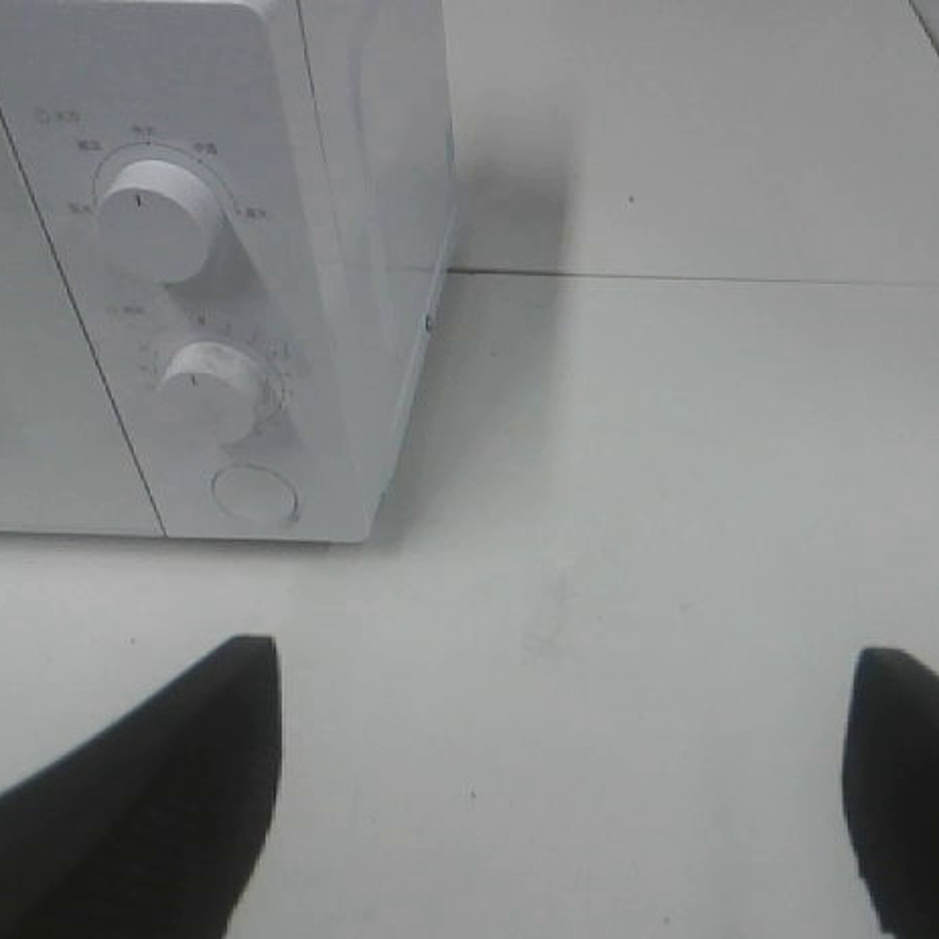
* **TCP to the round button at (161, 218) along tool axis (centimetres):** 23.7
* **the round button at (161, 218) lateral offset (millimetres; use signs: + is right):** -129
